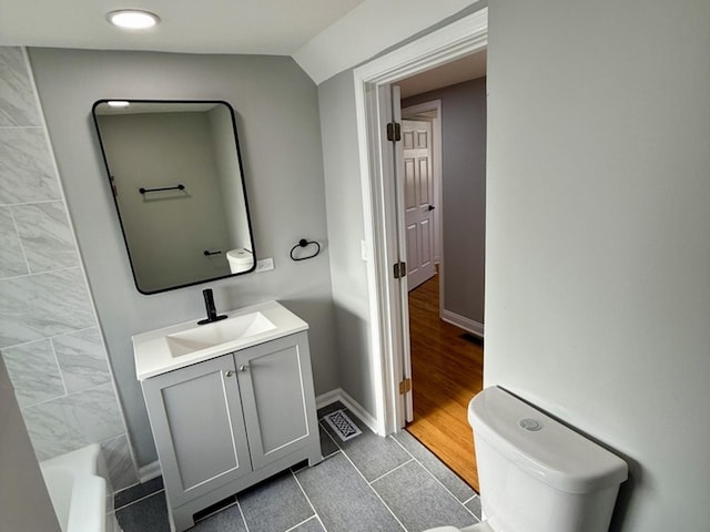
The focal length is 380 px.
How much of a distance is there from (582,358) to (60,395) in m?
2.18

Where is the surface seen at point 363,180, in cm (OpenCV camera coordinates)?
(4, -43, 190)

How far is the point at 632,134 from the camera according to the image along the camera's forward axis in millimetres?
819

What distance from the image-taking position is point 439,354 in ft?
10.4

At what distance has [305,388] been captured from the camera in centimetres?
197

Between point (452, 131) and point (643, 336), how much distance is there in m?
2.66

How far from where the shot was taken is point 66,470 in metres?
1.67

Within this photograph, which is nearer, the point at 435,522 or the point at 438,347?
the point at 435,522

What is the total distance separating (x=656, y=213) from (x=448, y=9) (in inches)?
36.5

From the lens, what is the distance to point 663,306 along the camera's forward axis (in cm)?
82

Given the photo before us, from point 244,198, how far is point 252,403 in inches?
41.4

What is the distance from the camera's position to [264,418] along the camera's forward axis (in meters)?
1.88

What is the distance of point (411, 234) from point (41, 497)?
4080 mm

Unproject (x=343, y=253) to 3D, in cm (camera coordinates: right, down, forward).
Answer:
(-7, -8, 226)

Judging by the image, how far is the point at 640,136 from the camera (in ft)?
2.65

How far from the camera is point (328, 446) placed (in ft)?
7.28

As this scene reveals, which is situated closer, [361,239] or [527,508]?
[527,508]

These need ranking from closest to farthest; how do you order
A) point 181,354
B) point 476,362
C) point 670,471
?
1. point 670,471
2. point 181,354
3. point 476,362

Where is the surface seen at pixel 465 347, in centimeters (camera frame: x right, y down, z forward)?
(93, 69, 324)

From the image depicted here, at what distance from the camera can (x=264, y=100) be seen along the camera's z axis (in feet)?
6.69

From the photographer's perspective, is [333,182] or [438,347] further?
[438,347]

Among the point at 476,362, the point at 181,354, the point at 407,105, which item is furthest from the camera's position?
the point at 407,105

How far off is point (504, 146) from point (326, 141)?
1285mm
